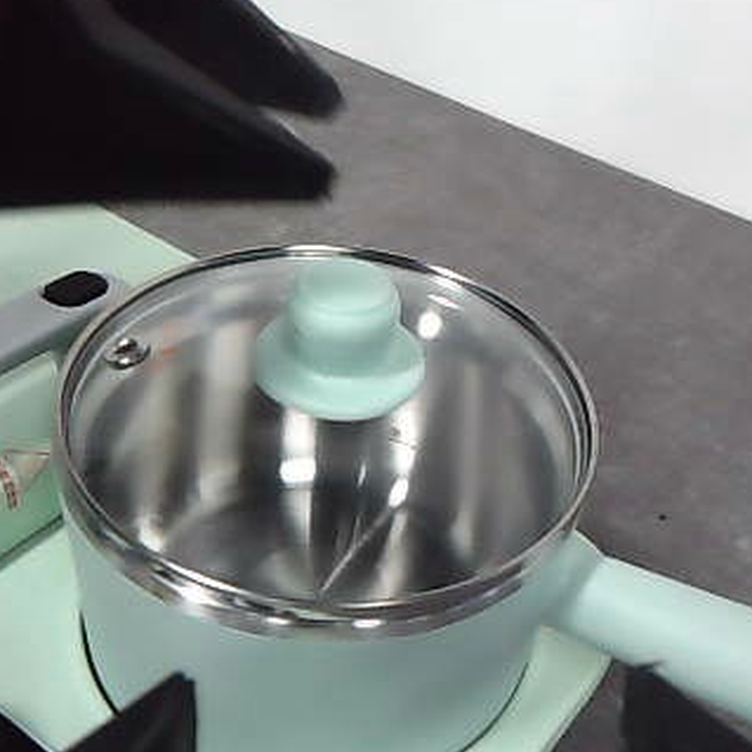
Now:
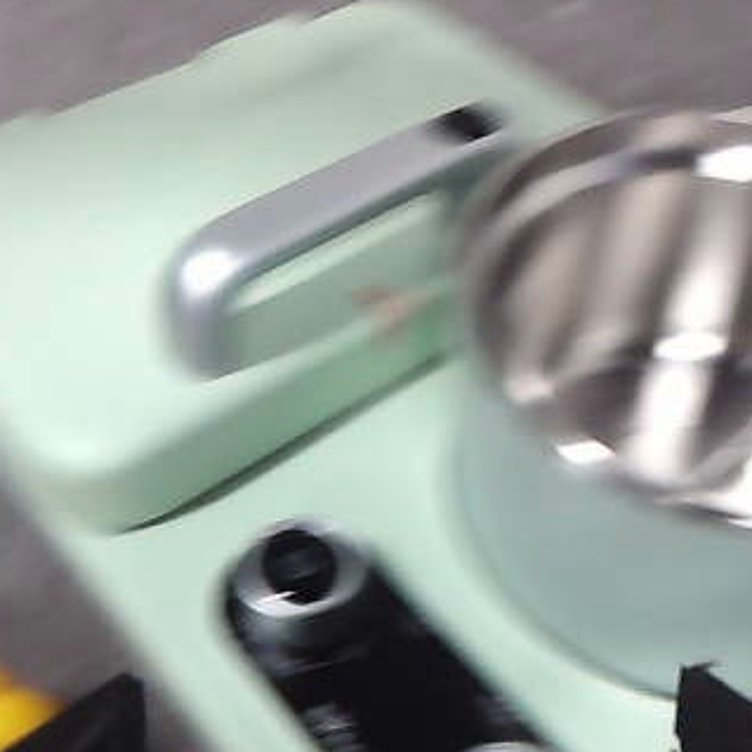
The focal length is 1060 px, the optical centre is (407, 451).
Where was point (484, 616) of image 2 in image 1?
out of view
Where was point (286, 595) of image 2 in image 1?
out of view
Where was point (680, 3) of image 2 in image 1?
hidden
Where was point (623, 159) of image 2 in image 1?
[207, 315]
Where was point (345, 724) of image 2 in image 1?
out of view
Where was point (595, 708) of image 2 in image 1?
out of view
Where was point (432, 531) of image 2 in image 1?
[69, 679]
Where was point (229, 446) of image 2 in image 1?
out of view
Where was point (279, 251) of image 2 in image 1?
out of view
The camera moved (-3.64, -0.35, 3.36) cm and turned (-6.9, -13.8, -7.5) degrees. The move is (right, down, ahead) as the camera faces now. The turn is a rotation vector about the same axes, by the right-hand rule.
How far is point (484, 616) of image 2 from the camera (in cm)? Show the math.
Match in image 1: out of view, so can't triangulate
Depth by eye ≈ 30.9 cm
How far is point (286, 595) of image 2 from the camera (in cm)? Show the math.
Match in image 1: out of view, so can't triangulate
Depth by eye ≈ 28.8 cm
